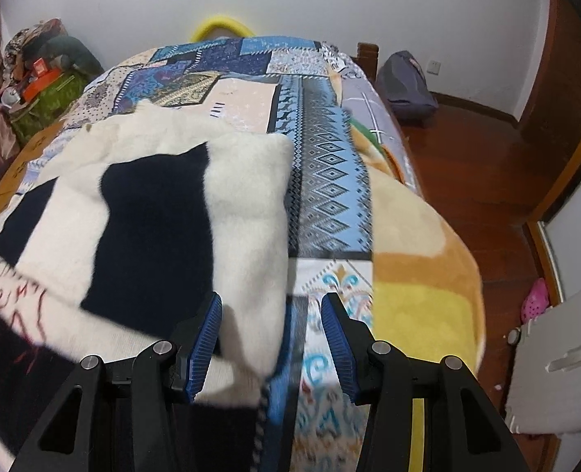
The spot at pixel (257,248) — depth?

6 inches

whats closer to the camera the spot at pixel (286,48) or the spot at pixel (463,284)

The spot at pixel (463,284)

Which of these is closer to the viewer: the spot at pixel (193,295) or the spot at pixel (68,159)?

The spot at pixel (193,295)

How far into the scene is the spot at pixel (468,142), counting from the camera?

45 inches

Estimate depth: the spot at pixel (454,175).

39 inches

In the actual world, the spot at pixel (257,248) is how far from the spot at pixel (68,159)?

12 inches

